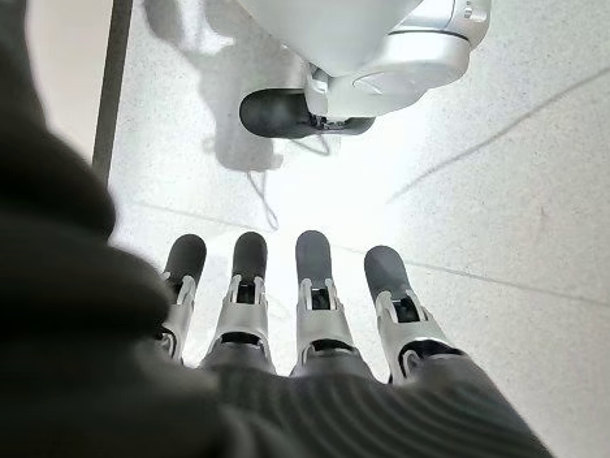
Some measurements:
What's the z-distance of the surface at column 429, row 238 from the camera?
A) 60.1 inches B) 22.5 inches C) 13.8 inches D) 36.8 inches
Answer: B) 22.5 inches
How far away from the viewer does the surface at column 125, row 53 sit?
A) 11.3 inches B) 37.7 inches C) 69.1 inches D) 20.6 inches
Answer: D) 20.6 inches
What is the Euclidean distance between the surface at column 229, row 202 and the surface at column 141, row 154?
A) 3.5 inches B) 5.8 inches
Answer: B) 5.8 inches
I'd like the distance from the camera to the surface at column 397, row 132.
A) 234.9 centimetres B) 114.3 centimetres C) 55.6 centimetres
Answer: C) 55.6 centimetres
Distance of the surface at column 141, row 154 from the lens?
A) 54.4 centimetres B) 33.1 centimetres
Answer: A) 54.4 centimetres
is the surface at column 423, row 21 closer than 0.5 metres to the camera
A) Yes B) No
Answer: A) Yes
